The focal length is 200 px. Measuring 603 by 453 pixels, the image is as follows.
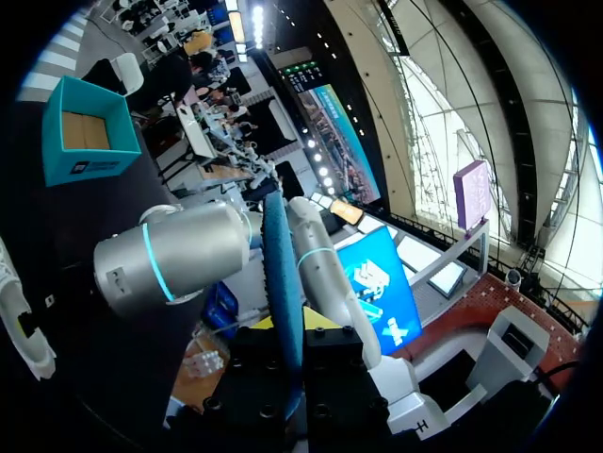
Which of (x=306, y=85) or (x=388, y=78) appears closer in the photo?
(x=388, y=78)

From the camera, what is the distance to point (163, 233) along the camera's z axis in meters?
0.171

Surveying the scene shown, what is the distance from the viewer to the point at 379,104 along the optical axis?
449.5cm

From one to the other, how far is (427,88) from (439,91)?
0.392m

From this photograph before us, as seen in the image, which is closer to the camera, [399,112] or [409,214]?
[399,112]

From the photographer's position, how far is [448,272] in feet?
7.481

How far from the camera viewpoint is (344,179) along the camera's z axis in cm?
605.7

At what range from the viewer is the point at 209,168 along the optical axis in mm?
2606

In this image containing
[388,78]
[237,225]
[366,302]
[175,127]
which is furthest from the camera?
[388,78]

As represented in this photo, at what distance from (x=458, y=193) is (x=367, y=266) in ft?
4.017

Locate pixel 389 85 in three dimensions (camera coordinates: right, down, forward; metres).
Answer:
(2.575, -4.172, 4.141)

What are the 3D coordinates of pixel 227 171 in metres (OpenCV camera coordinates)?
(-1.397, -1.163, 3.570)

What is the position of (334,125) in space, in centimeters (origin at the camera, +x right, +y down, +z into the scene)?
(111.5, -335.1, 559.7)

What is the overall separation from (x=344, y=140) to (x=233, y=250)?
20.981ft

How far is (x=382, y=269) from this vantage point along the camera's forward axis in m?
1.330

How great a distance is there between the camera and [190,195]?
274.1 centimetres

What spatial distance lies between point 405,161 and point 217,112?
5184mm

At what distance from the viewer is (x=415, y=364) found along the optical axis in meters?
1.449

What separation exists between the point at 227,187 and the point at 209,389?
204.7 cm

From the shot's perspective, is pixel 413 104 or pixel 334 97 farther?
pixel 334 97

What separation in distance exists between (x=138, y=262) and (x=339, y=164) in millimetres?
6329

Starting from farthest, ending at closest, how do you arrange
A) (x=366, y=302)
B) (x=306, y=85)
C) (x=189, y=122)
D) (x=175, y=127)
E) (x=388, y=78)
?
(x=306, y=85)
(x=388, y=78)
(x=175, y=127)
(x=189, y=122)
(x=366, y=302)

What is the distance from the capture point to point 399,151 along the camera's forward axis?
16.664 feet
